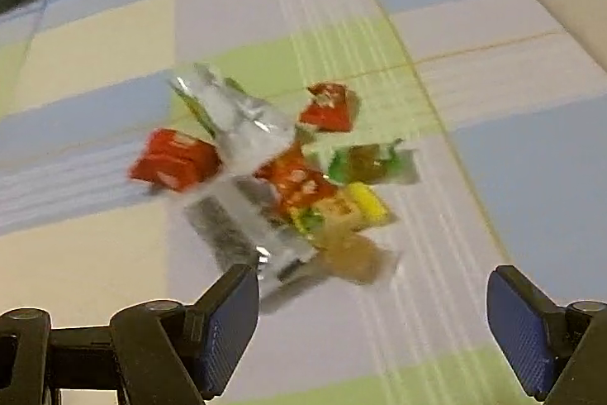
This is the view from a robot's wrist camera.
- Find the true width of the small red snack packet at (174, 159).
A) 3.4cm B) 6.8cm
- A
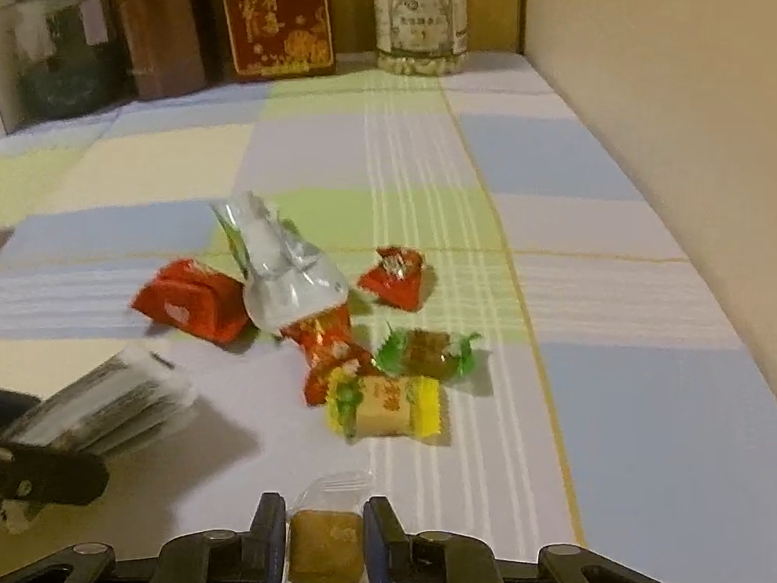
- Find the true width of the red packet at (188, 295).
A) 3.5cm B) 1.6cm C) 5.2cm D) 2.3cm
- A
